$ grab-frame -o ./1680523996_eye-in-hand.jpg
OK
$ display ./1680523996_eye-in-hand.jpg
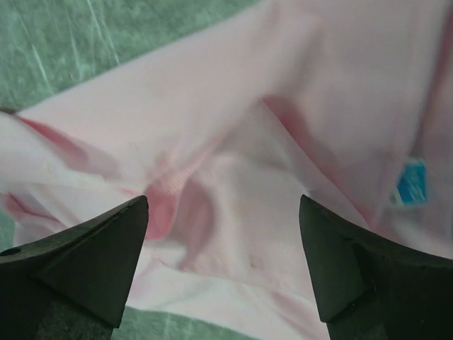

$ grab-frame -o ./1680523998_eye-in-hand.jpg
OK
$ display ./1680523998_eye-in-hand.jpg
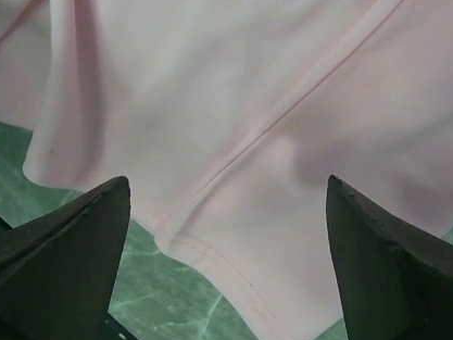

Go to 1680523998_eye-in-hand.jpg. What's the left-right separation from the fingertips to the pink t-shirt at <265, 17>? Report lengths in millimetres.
15 millimeters right
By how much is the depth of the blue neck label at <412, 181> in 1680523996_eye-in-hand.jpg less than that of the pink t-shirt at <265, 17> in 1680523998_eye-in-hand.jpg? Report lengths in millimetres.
54 millimeters
